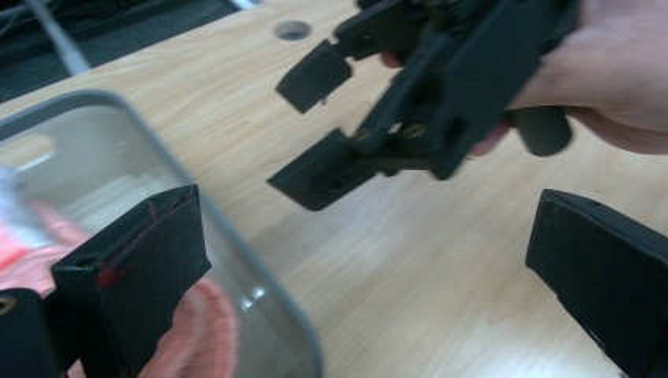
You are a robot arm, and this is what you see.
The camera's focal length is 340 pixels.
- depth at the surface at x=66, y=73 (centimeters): 130.9
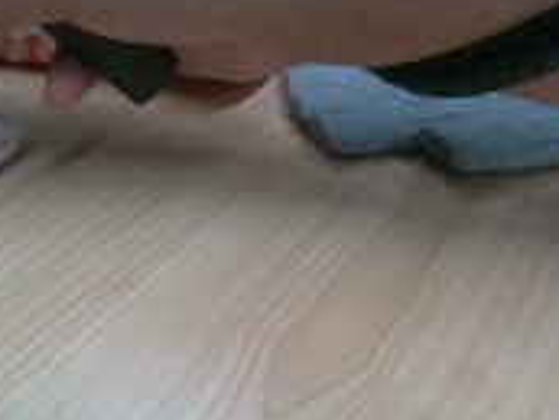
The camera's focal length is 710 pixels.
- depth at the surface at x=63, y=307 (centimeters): 18.8
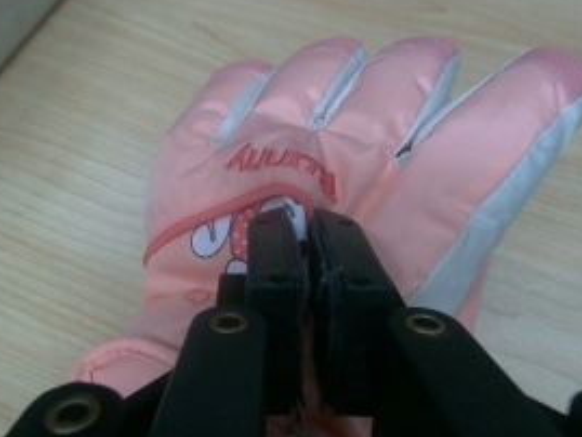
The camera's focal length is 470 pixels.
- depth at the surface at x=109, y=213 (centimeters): 20.0
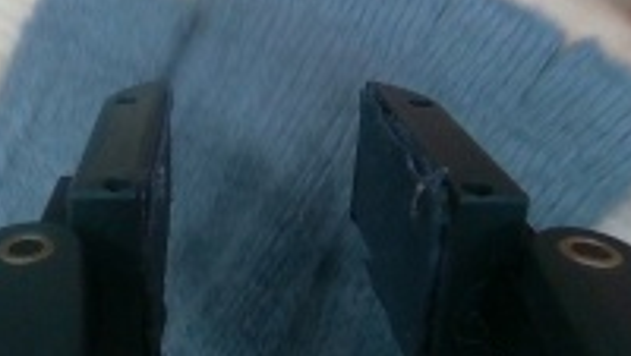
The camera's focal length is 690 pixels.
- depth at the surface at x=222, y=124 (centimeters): 13.3
